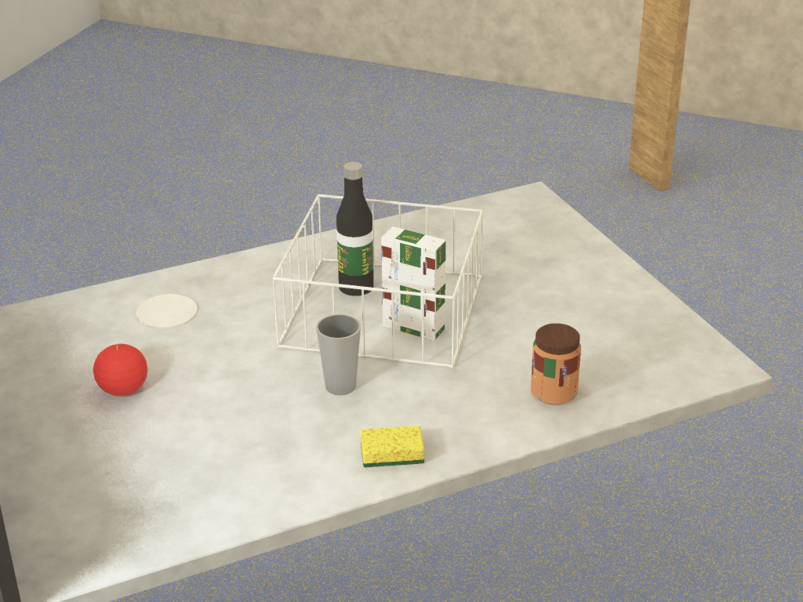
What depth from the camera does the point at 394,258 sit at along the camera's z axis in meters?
2.179

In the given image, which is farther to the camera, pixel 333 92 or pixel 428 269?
pixel 333 92

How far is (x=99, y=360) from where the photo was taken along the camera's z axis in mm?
2075

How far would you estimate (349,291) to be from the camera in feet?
7.671

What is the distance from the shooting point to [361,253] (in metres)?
2.297

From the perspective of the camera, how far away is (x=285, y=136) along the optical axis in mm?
4815

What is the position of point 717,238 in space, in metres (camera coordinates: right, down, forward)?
(0.964, -0.190, 4.207)

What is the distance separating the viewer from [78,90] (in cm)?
515.4

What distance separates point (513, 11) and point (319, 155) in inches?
37.18

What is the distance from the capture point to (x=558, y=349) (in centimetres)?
202.2

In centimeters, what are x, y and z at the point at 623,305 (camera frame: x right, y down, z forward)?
(37.1, 0.7, 231.1)

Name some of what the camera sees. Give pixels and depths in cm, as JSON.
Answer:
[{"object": "bottle", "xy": [354, 234], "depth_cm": 227.5}, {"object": "coaster", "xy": [166, 311], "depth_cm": 229.6}]

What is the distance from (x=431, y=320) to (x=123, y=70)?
3.419 meters

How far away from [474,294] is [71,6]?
3.721m

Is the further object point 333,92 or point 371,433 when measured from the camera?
point 333,92

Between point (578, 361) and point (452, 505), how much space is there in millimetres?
1209

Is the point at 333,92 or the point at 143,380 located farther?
the point at 333,92

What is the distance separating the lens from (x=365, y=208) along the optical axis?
2.270 meters
